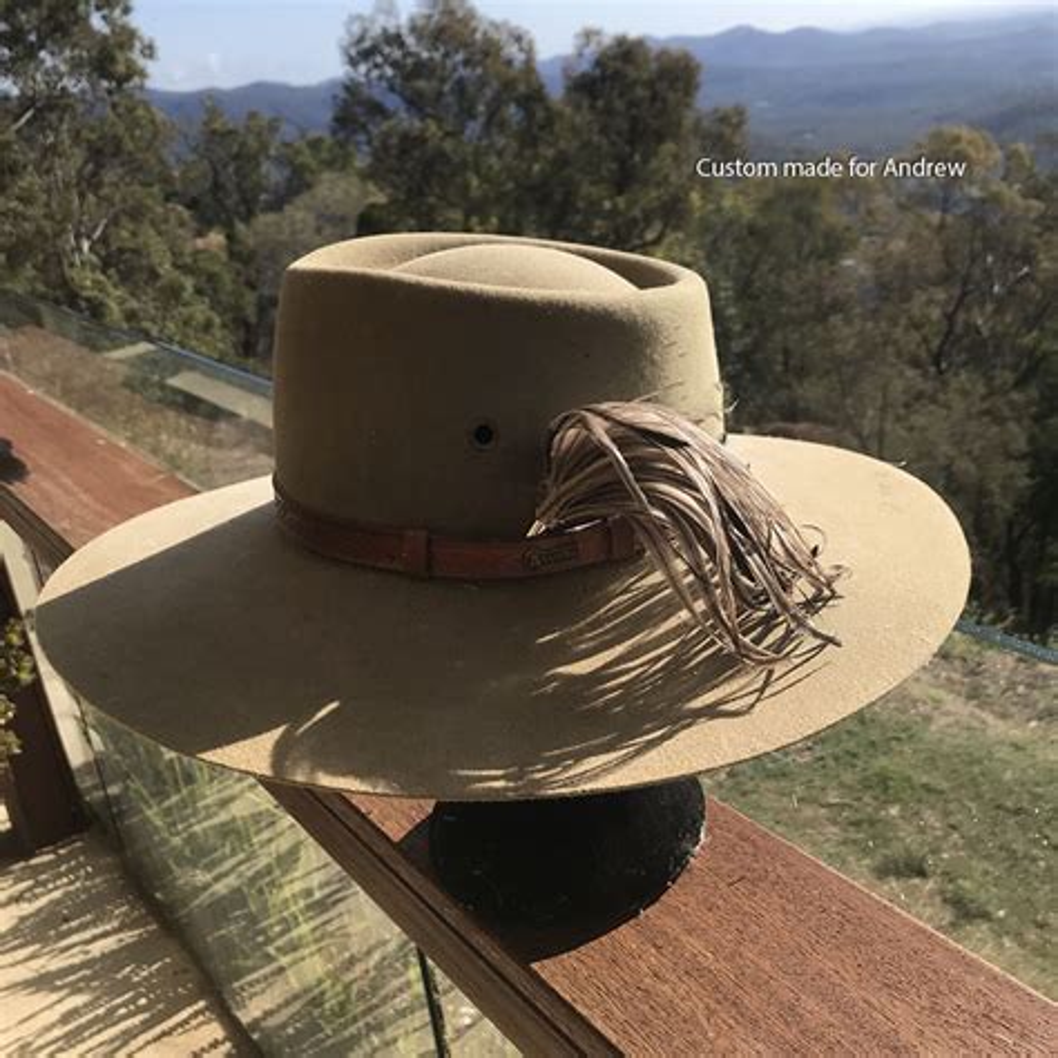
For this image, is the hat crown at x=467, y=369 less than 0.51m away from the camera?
No.
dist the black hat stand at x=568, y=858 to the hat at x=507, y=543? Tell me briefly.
I'd say 0.144m.
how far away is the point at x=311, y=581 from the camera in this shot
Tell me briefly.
Looks like 0.715m.
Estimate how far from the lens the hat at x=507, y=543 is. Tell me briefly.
Somewhere near 0.679m.
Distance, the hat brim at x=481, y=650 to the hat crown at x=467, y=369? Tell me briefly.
Just about 0.115m.
